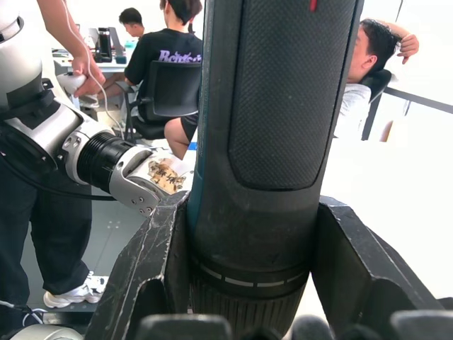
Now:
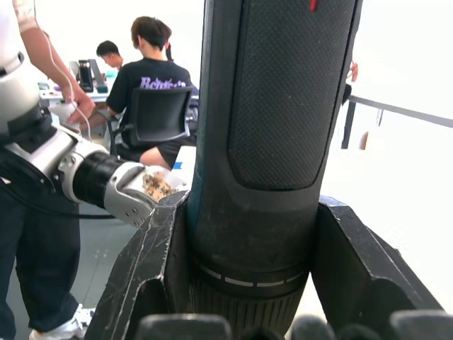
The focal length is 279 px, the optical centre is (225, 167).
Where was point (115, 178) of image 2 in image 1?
[121, 163]
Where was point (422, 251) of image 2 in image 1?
[444, 262]
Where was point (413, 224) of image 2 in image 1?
[435, 231]
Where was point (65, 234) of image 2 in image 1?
[77, 205]
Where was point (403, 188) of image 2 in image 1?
[427, 188]
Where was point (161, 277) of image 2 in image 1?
on the gripper
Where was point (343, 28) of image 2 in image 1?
on the gripper
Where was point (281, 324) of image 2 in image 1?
on the gripper
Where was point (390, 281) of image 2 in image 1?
on the gripper
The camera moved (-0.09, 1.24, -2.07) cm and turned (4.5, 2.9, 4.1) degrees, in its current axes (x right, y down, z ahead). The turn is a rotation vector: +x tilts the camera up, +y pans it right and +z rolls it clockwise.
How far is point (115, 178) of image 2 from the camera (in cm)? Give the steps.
Match in image 1: (121, 163)
Lens distortion: small
With the camera's turn undone = (121, 163) rotated by (-4.5, -2.9, -4.1) degrees = (105, 193)
Disparity in y = 193 - 178 = 15 px
Pixels from centre = 193 - 167 = 26 px
Depth = (focal length × move down - pixels from centre × move ahead) / disparity = (279 × 1.24 - 26 × (-2.07)) / 15 = (345.96 - (-53.82)) / 15 = 399.78 / 15 = 26.7 cm
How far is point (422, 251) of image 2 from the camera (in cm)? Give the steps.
Match in image 1: (444, 262)
Lens distortion: too large to triangulate
Estimated depth ≈ 33.1 cm
